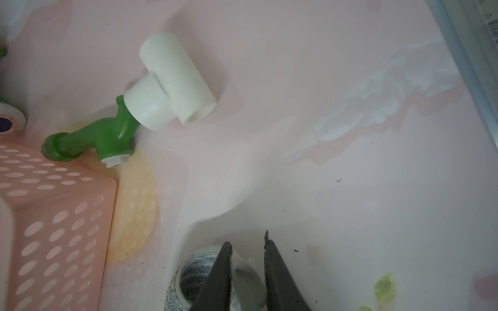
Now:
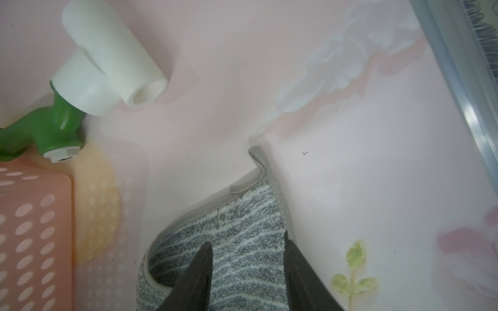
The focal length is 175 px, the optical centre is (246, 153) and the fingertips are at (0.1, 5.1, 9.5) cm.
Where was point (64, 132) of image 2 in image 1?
[120, 141]
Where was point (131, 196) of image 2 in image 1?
[168, 204]
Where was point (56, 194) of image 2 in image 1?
[104, 195]
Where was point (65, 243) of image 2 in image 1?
[103, 242]
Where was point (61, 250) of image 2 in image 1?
[99, 248]
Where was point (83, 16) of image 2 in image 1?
[159, 48]
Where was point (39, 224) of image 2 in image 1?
[89, 222]
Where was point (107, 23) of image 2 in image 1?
[176, 55]
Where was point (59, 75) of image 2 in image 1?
[129, 94]
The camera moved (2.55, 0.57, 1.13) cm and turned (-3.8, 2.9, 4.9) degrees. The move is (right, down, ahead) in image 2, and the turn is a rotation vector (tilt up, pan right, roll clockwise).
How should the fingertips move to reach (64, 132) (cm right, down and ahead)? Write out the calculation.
Same point in image 1: (120, 141)
Lens distortion: small
Without the rotation = (120, 141) rotated by (3.8, -2.9, -4.9) degrees = (104, 140)
Disparity in x = 104 - 64 = 40 px
Pixels from centre = 104 - 246 = -142 px
Depth = (focal length × move right - pixels from centre × move ahead) / disparity = (175 × 2.55 - (-142) × 1.13) / 40 = (446.25 - (-160.46)) / 40 = 606.71 / 40 = 15.2 cm
Right of the camera ≈ -15.9 cm
Down from the camera ≈ -1.7 cm
Offset = (right, down, depth) - fingertips = (-15.9, -1.7, 15.2) - (0.1, 5.1, 9.5) = (-16.0, -6.8, 5.7) cm
Between the fingers? no
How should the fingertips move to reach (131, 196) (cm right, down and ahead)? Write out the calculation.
Same point in image 1: (168, 204)
Lens distortion: small
Without the rotation = (168, 204) rotated by (3.8, -2.9, -4.9) degrees = (163, 200)
Disparity in x = 163 - 131 = 32 px
Pixels from centre = 163 - 246 = -83 px
Depth = (focal length × move right - pixels from centre × move ahead) / disparity = (175 × 2.55 - (-83) × 1.13) / 32 = (446.25 - (-93.79)) / 32 = 540.04 / 32 = 16.9 cm
Right of the camera ≈ -11.2 cm
Down from the camera ≈ 3.9 cm
Offset = (right, down, depth) - fingertips = (-11.2, 3.9, 16.9) - (0.1, 5.1, 9.5) = (-11.3, -1.2, 7.4) cm
Between the fingers? no
